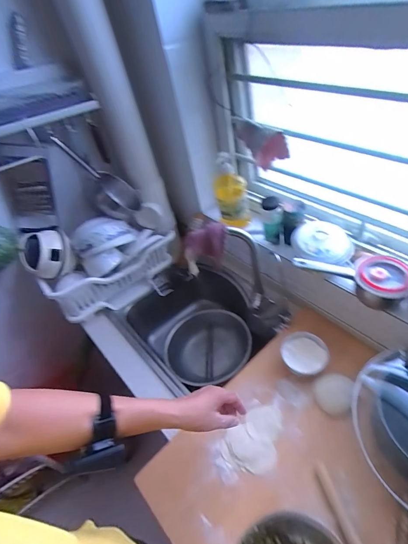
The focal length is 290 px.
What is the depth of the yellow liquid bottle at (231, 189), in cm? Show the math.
Edge pixels: (225, 152), (235, 226)
True size ≈ 25.5 cm
Apparent size = sqrt((235 - 225)^2 + (226 - 152)^2) = 75 px
Depth = focal length * true size / apparent size = 290 * 25.5 / 75 = 98.6 cm
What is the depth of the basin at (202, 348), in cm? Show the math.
Edge pixels: (164, 347), (252, 347)
True size ≈ 34.9 cm
Apparent size = 252 - 164 = 88 px
Depth = focal length * true size / apparent size = 290 * 34.9 / 88 = 115.0 cm
